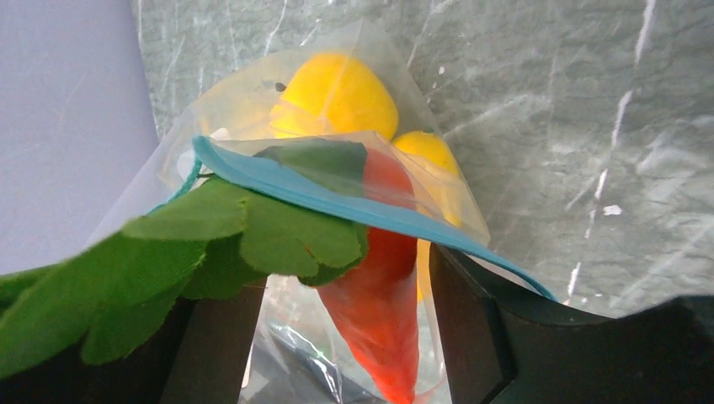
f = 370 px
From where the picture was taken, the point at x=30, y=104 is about forty centimetres away.
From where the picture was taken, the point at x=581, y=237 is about twenty-one centimetres away.
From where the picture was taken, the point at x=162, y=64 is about forty-three centimetres away.
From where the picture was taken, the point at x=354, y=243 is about eight centimetres away.
